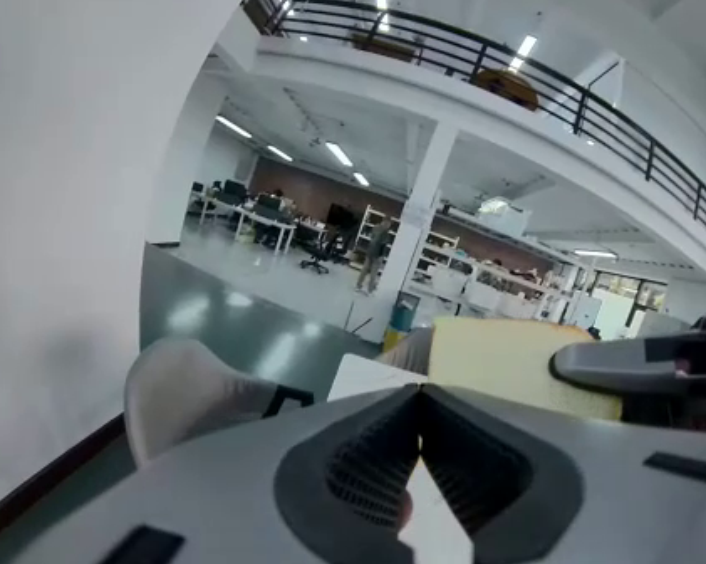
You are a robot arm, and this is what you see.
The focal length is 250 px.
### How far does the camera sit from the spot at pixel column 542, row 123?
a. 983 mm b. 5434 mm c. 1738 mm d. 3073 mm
c

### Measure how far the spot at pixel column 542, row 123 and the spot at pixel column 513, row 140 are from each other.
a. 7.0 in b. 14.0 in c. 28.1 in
b

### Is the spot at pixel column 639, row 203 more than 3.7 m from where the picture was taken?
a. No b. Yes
a

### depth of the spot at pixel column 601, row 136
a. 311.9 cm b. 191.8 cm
b

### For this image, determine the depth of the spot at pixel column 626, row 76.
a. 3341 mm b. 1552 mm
b

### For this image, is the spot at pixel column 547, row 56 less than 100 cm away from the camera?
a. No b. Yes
a

